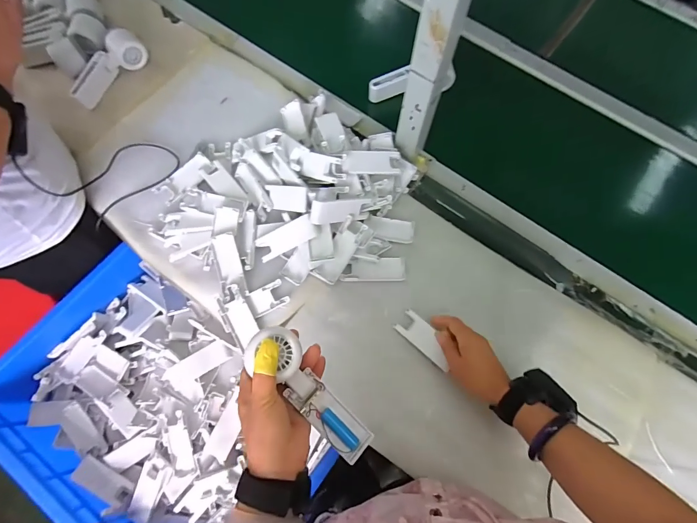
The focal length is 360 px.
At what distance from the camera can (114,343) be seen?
674 mm

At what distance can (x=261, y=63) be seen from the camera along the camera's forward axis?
731 mm

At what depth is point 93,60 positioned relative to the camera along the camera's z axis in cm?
67.1

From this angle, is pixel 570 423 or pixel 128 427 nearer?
pixel 570 423

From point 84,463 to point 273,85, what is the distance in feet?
2.444

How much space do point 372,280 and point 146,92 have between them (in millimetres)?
587

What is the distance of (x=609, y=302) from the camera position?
0.576 metres

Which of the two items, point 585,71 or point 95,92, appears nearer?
point 95,92

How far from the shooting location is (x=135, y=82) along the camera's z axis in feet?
2.339

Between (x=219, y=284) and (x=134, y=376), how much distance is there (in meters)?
0.274

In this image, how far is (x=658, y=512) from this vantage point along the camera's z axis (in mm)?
323

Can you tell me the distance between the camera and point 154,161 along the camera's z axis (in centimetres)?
65.3

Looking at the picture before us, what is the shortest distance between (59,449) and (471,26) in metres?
1.128

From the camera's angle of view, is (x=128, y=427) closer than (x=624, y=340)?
No

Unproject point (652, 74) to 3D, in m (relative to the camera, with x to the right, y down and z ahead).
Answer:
(0.701, -0.431, 0.834)

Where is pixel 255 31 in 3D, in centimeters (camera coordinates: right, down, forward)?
(-21.3, -52.8, 83.1)

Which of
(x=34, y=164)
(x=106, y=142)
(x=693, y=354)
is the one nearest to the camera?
(x=34, y=164)

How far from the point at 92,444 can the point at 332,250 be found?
52.7cm

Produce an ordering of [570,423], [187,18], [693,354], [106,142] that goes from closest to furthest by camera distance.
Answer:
[570,423], [693,354], [106,142], [187,18]

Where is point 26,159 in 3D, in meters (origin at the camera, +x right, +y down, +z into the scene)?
(-0.442, -0.140, 0.496)

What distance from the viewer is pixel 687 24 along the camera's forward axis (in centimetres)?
78.2

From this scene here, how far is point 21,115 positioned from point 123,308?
36.2 centimetres

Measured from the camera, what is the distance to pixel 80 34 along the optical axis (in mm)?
697
